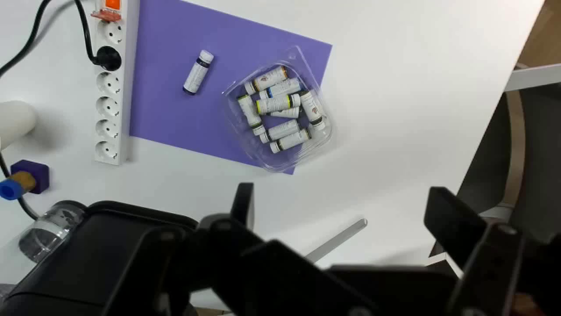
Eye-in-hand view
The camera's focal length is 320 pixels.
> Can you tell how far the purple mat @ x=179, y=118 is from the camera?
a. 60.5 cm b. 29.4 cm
a
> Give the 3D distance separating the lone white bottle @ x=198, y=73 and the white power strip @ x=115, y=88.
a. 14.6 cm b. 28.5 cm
a
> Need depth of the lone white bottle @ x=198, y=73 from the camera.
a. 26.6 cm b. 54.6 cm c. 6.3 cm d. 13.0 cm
b
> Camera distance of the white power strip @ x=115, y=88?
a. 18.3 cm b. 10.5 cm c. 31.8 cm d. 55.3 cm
d
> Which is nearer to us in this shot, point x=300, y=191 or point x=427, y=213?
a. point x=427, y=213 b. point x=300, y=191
a
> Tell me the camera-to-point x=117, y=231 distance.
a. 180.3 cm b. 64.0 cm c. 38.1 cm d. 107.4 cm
b
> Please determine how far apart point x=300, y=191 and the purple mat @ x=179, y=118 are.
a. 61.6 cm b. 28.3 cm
b
